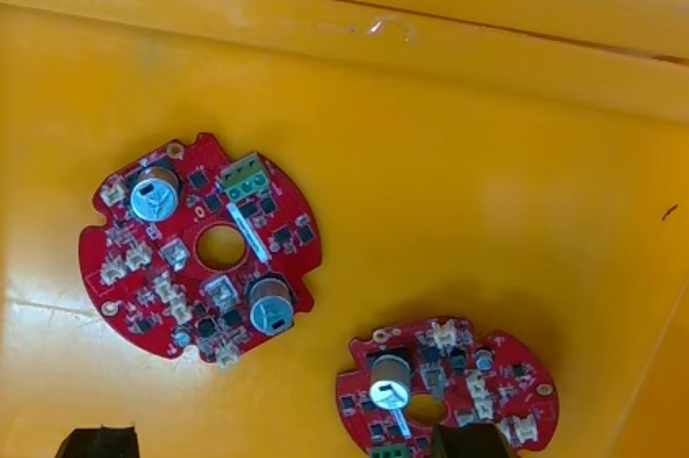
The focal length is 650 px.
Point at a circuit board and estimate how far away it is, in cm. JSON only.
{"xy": [148, 277], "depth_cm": 24.8}
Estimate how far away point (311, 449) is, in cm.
29.3
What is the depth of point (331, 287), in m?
0.26
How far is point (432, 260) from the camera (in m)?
0.26
